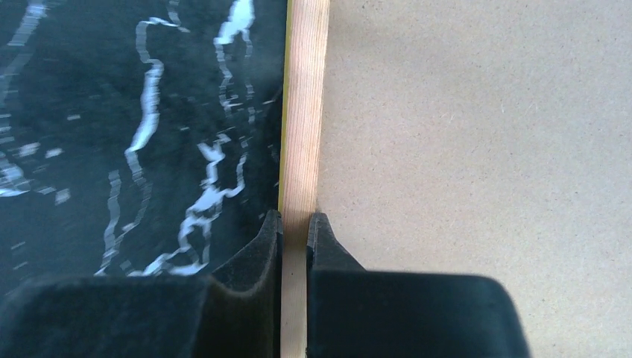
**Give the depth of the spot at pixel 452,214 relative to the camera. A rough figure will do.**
20 cm.

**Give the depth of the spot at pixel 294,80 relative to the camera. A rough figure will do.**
14 cm.

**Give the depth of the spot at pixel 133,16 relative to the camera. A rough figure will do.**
16 cm.

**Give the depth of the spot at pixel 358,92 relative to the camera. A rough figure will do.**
17 cm.

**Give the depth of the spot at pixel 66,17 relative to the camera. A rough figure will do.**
15 cm.

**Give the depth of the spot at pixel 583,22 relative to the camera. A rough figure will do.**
17 cm.

